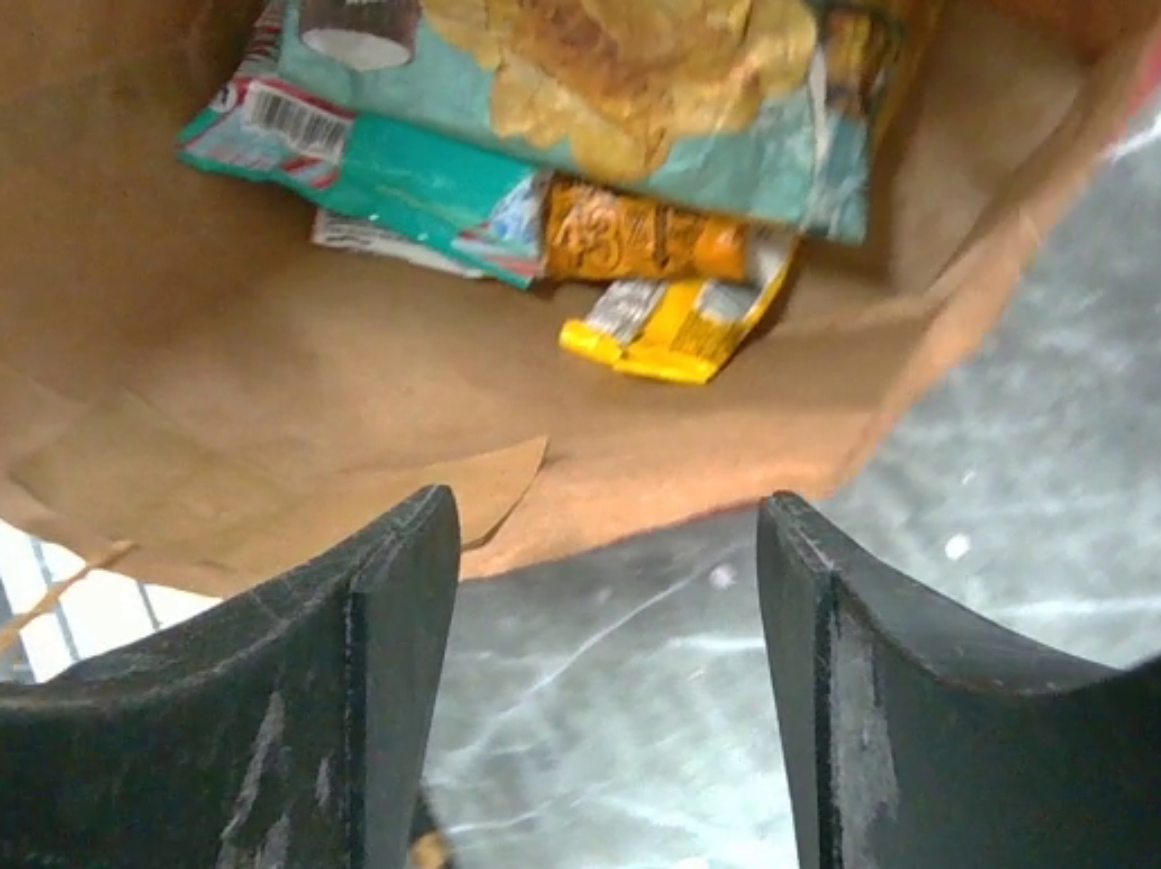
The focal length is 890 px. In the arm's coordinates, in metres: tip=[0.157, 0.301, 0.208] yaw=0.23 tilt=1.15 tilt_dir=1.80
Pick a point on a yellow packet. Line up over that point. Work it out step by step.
Yellow packet: pixel (672, 331)
Where the gripper would land: (628, 576)
Error right in the picture: about 0.016 m
Error up in the picture: about 0.090 m
Picture right, in the arm's axes = (cos(yaw), sin(yaw)) = (cos(0.23), sin(0.23)) = (0.974, 0.228)
Picture up, in the arm's axes = (-sin(yaw), cos(yaw)) = (-0.228, 0.974)
Move = error right * picture right + error up * picture up = 0.016 * (0.974, 0.228) + 0.090 * (-0.228, 0.974) = (-0.005, 0.091) m
Goal = tip + move = (0.157, 0.301) + (-0.005, 0.091) = (0.152, 0.392) m
Distance to move = sqrt((-0.005)^2 + 0.091^2) = 0.091 m
Lined up before the move (within 0.02 m)? 0.091 >= 0.02, so no
